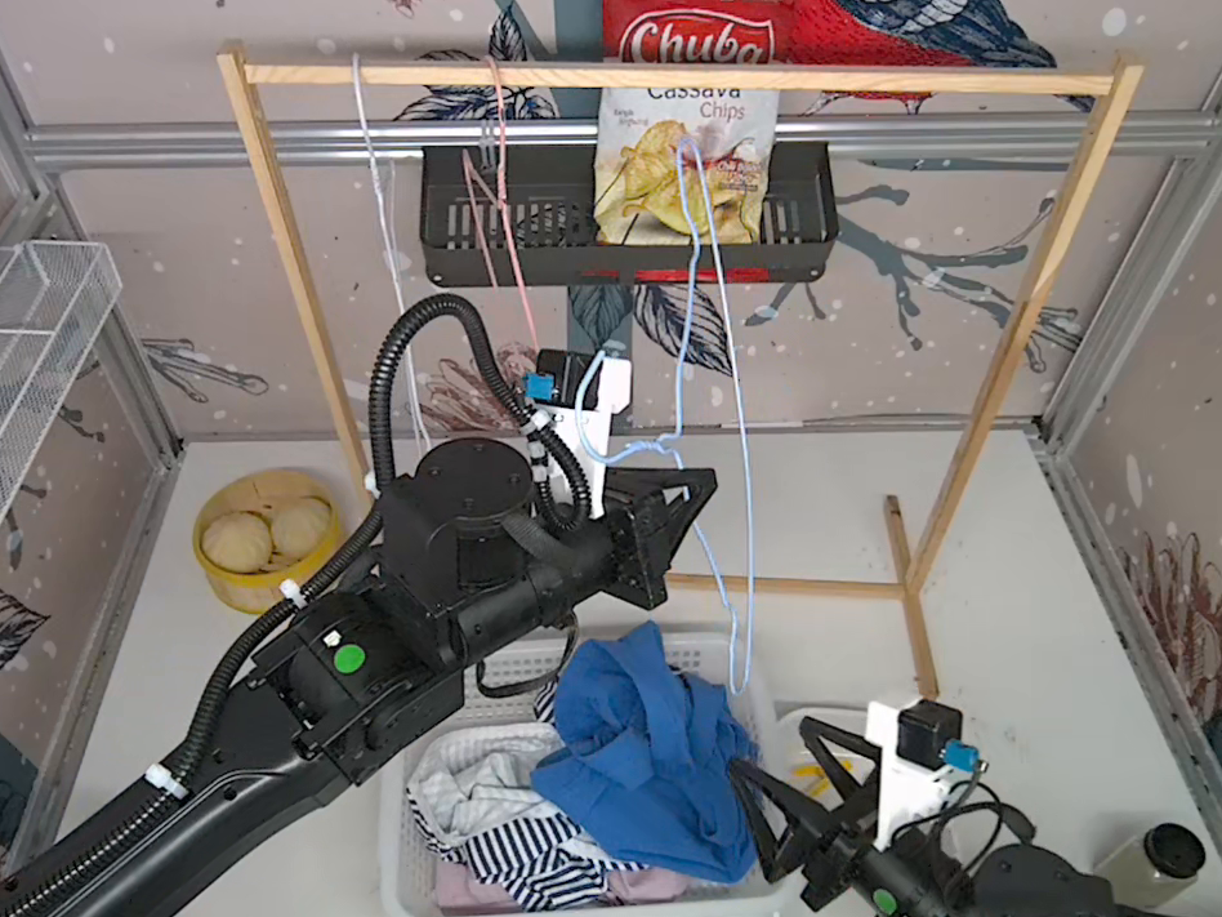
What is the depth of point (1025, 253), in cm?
112.1
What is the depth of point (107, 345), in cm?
111.7
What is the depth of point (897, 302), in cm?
117.9
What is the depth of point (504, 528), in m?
0.439
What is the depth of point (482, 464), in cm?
45.6
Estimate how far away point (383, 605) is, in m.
0.506
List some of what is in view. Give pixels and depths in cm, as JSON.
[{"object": "white wire mesh shelf", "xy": [18, 360], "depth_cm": 87.4}]
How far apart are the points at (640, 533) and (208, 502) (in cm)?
73.3
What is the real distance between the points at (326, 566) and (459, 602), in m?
0.088
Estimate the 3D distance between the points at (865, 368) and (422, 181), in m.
0.651
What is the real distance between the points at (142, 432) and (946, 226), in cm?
103.6
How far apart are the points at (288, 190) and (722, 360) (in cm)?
66.4
